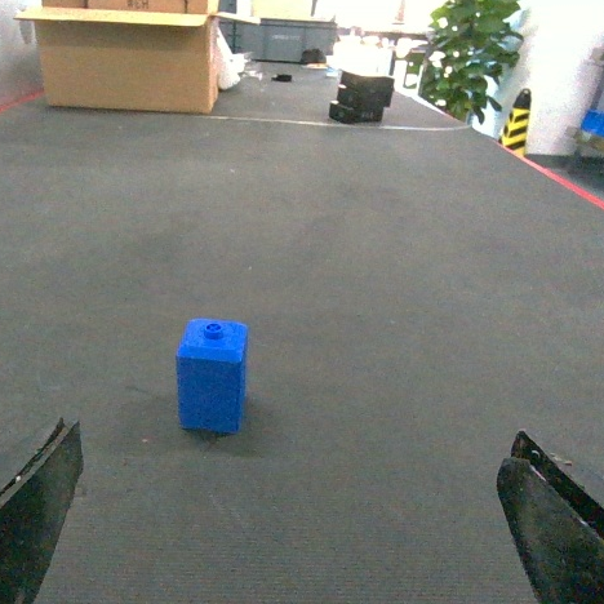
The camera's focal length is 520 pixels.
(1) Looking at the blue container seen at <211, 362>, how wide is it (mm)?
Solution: ~47 mm
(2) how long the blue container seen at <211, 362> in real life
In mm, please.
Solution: ~81 mm
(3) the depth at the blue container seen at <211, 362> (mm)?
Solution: ~352 mm
